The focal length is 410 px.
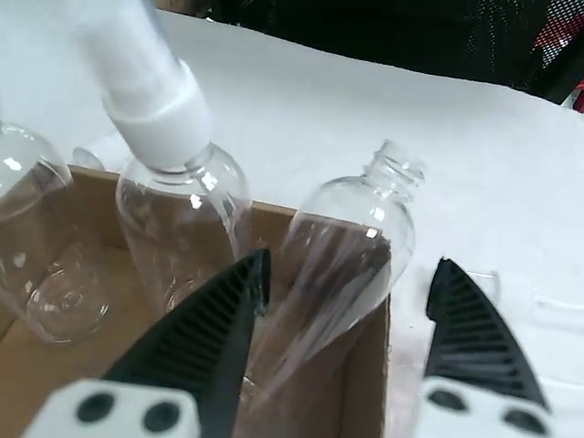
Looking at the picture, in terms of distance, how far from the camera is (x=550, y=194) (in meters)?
0.286

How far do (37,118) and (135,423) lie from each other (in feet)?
0.957

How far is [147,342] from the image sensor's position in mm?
91

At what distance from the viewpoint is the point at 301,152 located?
0.293 meters

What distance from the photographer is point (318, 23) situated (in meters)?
0.486

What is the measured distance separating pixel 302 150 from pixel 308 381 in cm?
16.7

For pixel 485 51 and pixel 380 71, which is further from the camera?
pixel 485 51

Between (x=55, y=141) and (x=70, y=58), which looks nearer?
(x=55, y=141)

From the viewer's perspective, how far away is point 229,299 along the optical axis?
111mm

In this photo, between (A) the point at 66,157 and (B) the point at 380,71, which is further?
(B) the point at 380,71

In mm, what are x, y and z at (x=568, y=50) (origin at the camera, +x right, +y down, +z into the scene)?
(257, -161, 391)

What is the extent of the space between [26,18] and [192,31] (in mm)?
158

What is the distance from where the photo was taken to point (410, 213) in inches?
10.28

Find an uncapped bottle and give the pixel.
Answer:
[352, 228]

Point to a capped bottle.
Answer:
(178,209)

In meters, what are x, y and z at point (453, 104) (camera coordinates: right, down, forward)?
(0.133, -0.099, 0.355)

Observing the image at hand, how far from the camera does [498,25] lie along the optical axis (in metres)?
0.459

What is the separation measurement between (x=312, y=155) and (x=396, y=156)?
6.1cm

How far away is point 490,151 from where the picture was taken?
1.029 ft
